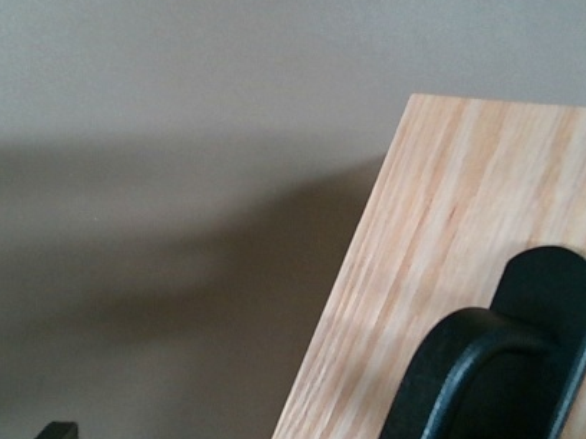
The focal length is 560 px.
If you measured from the camera, would the spot at pixel (68, 349) or the spot at pixel (484, 114) be closer? the spot at pixel (484, 114)
Does the spot at pixel (25, 291) or the spot at pixel (506, 55) sit farther from the camera? the spot at pixel (506, 55)
Of the two, the spot at pixel (108, 418) and the spot at pixel (456, 230), which is closest to the camera? the spot at pixel (456, 230)
Range to the spot at pixel (155, 314)? Roughly is fine. 37 centimetres
I want to know how far the spot at pixel (456, 230) is from the spot at pixel (484, 114). Roughly is fine. 4 centimetres
Estimate the distance that separates the spot at pixel (155, 314) and the spot at pixel (108, 418). Roughly is fine. 8 centimetres
